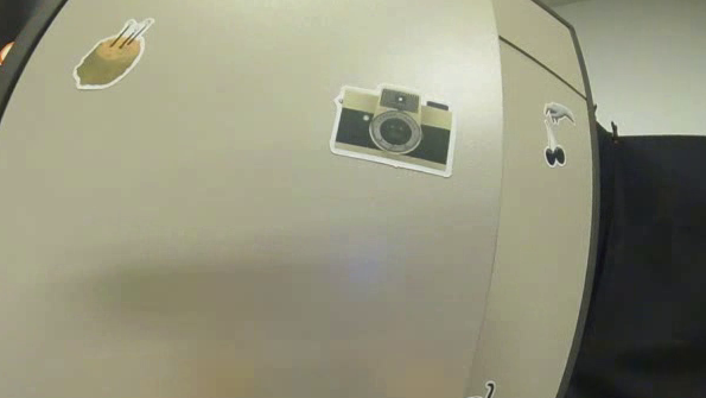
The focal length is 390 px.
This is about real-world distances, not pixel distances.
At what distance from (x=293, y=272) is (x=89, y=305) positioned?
3.25 inches

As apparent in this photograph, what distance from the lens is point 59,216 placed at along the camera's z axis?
0.120 m

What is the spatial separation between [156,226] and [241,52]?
0.091 meters

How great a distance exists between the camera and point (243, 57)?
15.0 centimetres

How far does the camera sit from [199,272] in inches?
4.98

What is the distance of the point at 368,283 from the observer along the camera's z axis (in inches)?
5.38

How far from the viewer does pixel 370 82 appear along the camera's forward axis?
158 mm

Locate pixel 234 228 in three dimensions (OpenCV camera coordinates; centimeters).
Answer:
(-4.3, 1.1, 13.3)

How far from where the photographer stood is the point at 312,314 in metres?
0.131

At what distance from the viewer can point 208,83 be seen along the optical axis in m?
0.145

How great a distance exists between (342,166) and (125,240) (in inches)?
3.49

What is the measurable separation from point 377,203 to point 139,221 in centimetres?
9.1

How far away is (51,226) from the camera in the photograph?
0.118 m

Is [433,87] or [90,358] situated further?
[433,87]

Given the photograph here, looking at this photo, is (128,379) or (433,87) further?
(433,87)

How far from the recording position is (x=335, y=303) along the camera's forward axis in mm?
133

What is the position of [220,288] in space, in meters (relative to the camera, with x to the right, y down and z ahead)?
(-0.048, 0.035, 0.127)

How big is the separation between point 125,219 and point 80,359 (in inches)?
2.65

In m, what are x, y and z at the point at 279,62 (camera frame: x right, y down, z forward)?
(-0.029, -0.068, 0.153)

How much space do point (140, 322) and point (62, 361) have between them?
44mm
